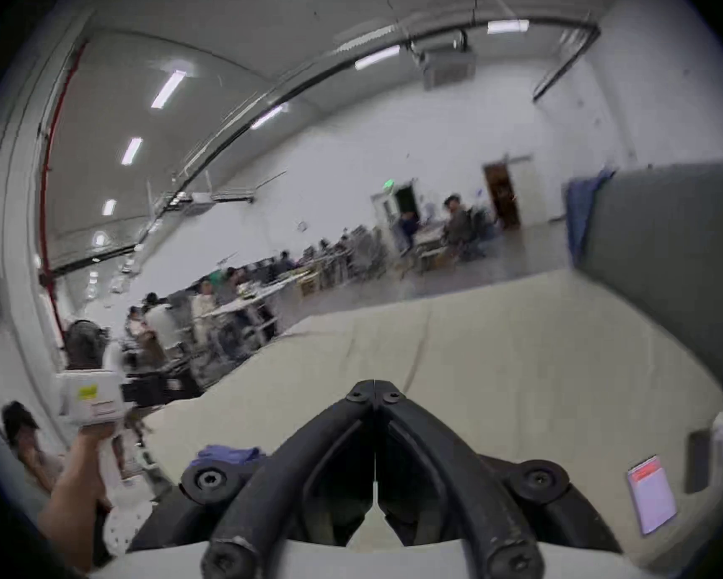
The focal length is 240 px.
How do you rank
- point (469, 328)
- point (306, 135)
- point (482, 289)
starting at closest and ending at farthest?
point (469, 328)
point (482, 289)
point (306, 135)

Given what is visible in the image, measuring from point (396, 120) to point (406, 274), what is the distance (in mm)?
5068

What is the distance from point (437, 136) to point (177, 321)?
24.719 ft

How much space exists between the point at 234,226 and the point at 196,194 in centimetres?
435.7

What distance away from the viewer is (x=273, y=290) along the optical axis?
224.9cm

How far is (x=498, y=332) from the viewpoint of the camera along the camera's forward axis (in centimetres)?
81.5

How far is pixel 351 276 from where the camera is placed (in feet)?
19.27

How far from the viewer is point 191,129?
3.84 metres

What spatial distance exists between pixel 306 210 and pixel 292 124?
3127 mm

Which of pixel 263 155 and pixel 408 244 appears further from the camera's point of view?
pixel 263 155

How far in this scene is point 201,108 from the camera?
3.39 metres

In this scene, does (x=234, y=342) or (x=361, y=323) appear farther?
(x=234, y=342)

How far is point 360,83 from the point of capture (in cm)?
514.9

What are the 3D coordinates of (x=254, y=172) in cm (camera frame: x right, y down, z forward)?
(-440.5, -470.9, 836.5)

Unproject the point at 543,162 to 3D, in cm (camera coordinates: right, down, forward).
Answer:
(531.0, -373.2, 494.4)

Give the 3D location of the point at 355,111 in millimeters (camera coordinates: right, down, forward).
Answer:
(-273, -5799, 6380)

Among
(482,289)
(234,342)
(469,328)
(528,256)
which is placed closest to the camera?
(469,328)

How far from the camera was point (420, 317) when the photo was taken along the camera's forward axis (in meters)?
1.23

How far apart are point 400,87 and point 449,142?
2455 millimetres

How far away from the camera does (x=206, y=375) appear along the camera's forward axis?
2461mm

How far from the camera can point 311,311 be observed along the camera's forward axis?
168.66 inches

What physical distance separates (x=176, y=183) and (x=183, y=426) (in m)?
7.02

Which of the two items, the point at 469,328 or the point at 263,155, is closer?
the point at 469,328
